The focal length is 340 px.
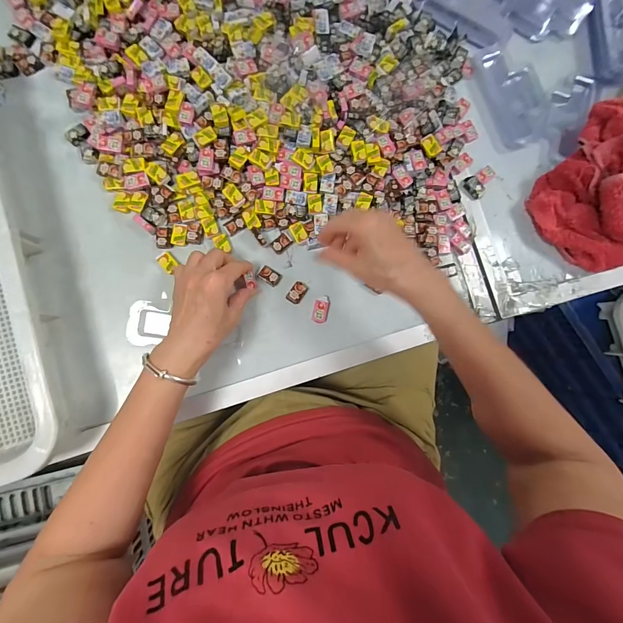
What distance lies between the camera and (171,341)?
0.334m

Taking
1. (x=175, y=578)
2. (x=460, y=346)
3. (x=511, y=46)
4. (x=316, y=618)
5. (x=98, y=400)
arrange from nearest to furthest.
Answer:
(x=316, y=618), (x=175, y=578), (x=460, y=346), (x=98, y=400), (x=511, y=46)

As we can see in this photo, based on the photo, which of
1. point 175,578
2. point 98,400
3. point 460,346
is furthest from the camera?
point 98,400

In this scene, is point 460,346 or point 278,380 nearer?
point 460,346

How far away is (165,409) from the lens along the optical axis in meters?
0.323

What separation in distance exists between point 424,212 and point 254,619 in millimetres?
430

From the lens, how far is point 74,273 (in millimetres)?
413

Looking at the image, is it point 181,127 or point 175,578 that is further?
point 181,127

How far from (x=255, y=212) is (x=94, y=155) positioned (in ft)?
0.684

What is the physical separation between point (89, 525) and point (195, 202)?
345mm

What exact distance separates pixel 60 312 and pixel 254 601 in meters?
0.375

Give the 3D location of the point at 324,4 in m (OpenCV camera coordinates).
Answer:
(0.016, -0.400, 0.444)

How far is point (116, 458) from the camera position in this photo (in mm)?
296

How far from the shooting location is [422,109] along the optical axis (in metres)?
0.442

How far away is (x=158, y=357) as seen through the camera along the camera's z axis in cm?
32.7

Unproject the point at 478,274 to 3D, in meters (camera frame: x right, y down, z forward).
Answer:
(0.221, -0.049, 0.451)

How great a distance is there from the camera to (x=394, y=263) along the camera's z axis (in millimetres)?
314

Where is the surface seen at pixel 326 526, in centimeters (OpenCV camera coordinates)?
(1.0, 14.5, 23.0)

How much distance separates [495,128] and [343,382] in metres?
0.416

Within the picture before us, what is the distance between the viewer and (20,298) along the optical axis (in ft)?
1.116

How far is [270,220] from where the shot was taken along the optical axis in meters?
0.431

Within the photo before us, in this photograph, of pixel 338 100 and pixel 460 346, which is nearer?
pixel 460 346

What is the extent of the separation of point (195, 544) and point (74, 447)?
0.801ft
